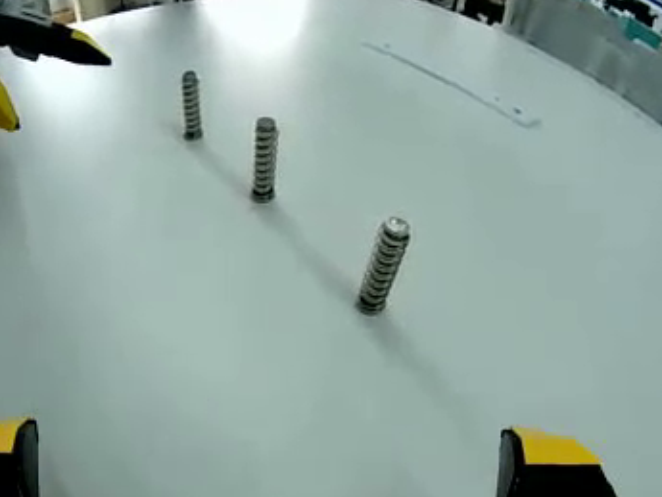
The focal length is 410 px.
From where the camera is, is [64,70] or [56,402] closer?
[56,402]

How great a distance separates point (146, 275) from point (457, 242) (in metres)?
0.205

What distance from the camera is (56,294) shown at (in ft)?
0.628

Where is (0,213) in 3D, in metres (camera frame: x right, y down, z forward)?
(-0.238, -0.025, 0.225)

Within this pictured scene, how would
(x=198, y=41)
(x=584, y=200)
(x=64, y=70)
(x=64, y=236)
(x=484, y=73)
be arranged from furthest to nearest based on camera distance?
(x=484, y=73) → (x=198, y=41) → (x=64, y=70) → (x=584, y=200) → (x=64, y=236)

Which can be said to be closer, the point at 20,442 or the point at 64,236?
the point at 20,442

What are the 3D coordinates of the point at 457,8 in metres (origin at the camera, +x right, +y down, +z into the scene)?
(1.456, -2.486, 3.646)

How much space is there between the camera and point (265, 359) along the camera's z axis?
192 mm

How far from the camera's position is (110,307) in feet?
0.636

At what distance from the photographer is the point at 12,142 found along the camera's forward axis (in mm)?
289

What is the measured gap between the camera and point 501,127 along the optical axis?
439 millimetres

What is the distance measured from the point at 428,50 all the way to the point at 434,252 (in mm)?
499

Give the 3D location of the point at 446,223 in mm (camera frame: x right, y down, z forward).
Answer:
(85, -18, 291)

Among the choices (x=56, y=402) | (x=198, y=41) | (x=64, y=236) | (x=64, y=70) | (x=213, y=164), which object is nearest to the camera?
(x=56, y=402)

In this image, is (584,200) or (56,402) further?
(584,200)

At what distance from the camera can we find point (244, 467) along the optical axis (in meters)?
0.153

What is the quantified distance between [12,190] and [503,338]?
0.364 metres

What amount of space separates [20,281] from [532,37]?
4.143ft

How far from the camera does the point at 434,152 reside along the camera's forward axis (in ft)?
1.189

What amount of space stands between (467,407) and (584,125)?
539 mm

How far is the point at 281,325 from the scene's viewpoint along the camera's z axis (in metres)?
0.208

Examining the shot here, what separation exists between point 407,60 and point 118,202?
1.566ft

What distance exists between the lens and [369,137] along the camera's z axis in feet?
1.194
